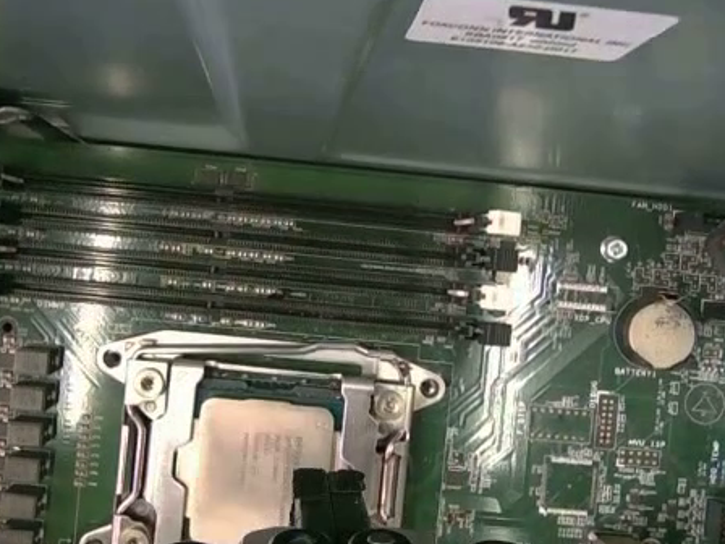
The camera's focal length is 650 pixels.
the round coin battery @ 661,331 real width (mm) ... 20
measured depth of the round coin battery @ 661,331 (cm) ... 18.6
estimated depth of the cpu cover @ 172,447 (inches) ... 7.2
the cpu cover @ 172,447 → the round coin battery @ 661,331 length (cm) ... 14.6
